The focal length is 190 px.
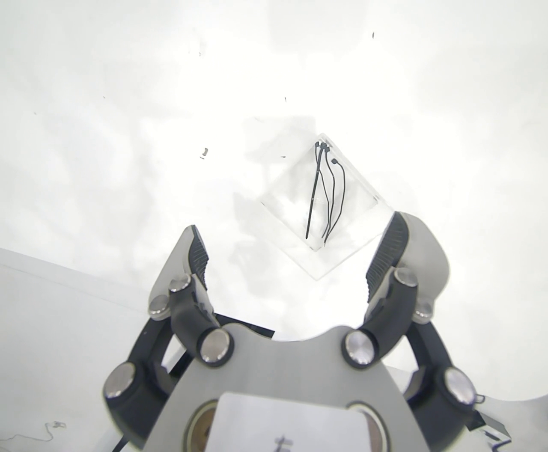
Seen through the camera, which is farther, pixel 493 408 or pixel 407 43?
pixel 493 408

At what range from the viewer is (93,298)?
122.1cm

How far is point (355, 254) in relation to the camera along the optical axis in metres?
0.213

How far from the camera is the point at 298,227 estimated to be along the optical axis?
0.206 m

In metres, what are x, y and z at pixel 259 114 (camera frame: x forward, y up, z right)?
(0.168, 0.086, -0.027)

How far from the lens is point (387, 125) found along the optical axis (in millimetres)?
163

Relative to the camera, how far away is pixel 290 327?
269 millimetres

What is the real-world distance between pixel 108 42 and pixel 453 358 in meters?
0.517

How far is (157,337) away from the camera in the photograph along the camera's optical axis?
7.4cm

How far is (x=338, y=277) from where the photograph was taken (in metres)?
0.227

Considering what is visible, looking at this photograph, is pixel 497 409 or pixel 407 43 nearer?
pixel 407 43

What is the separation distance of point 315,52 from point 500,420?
2.460 m

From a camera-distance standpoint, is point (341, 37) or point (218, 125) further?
point (218, 125)

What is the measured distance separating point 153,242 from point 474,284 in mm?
374

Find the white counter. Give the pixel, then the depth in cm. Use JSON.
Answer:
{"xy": [107, 106], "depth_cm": 17.7}

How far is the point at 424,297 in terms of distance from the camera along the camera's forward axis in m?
0.075

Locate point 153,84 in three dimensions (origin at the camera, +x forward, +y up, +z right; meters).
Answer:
(0.167, 0.111, -0.120)

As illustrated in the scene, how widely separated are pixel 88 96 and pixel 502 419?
8.392ft

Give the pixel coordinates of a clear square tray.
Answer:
[343, 257]
